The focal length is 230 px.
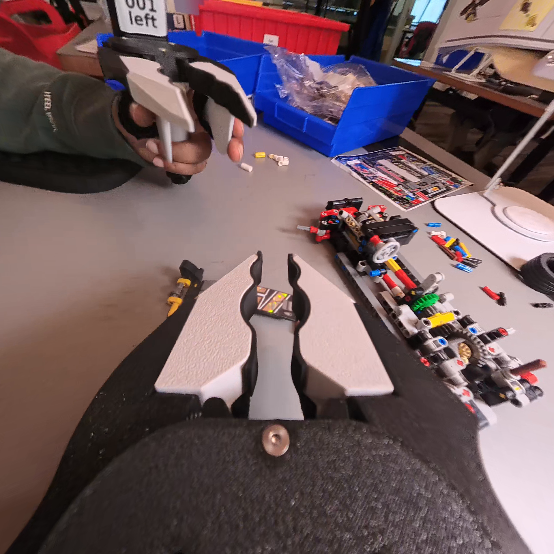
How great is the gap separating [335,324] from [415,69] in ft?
7.57

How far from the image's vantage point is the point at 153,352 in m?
0.07

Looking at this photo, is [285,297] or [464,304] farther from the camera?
[464,304]

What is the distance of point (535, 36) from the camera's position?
0.788 ft

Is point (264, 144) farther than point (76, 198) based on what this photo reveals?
Yes

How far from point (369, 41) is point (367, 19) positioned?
0.22m

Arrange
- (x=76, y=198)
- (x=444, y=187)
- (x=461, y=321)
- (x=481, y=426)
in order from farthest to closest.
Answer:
(x=444, y=187) > (x=76, y=198) > (x=461, y=321) > (x=481, y=426)

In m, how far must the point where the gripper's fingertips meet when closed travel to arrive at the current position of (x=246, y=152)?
0.31

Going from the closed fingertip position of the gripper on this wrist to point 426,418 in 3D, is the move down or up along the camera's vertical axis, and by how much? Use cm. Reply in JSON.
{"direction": "down", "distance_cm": 4.9}

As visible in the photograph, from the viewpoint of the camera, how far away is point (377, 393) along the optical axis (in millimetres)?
63

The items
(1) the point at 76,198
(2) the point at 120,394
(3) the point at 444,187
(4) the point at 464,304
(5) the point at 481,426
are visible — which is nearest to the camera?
(2) the point at 120,394

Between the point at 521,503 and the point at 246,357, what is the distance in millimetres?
196

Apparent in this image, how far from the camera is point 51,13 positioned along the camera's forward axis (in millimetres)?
772

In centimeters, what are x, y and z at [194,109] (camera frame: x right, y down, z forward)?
(-7.8, -15.8, 21.9)

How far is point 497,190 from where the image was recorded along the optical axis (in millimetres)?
386

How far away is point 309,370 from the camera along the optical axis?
69 mm

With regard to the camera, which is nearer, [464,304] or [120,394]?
[120,394]

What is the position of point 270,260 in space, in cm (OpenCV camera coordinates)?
(-0.6, -1.7, 23.9)

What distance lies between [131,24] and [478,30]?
385 mm

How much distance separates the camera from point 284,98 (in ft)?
1.54

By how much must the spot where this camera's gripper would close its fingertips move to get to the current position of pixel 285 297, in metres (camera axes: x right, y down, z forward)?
(0.008, 0.032, 0.049)

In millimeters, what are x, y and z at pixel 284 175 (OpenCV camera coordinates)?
(11, -156, 356)

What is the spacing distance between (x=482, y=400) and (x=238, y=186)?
0.33 m

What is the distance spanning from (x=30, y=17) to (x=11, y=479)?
1366mm

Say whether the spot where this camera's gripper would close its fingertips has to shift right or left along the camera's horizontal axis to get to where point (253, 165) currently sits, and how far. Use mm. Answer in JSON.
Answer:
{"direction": "left", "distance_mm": 37}

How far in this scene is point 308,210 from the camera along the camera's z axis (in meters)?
0.30

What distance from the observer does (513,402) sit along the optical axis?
0.15m
